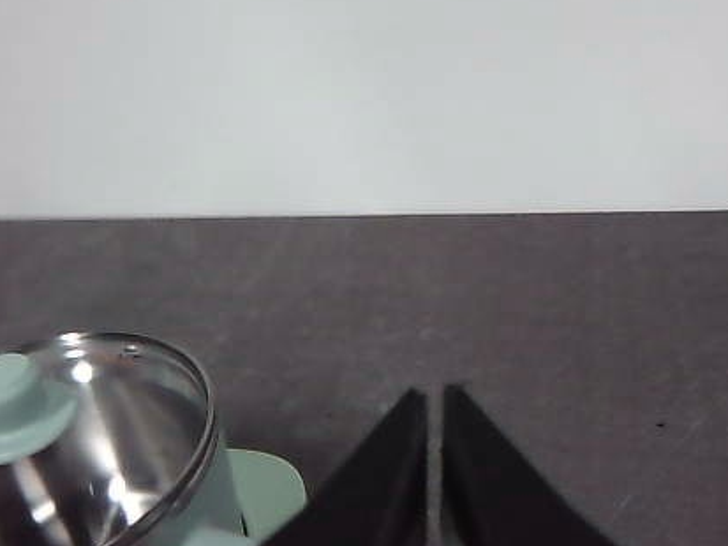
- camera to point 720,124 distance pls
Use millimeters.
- 700 millimeters.
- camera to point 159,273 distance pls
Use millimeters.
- 773 millimeters.
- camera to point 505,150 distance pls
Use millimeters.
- 758 millimeters.
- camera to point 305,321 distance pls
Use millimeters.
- 677 millimeters.
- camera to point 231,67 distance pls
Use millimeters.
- 769 millimeters.
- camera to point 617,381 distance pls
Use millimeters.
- 564 millimeters.
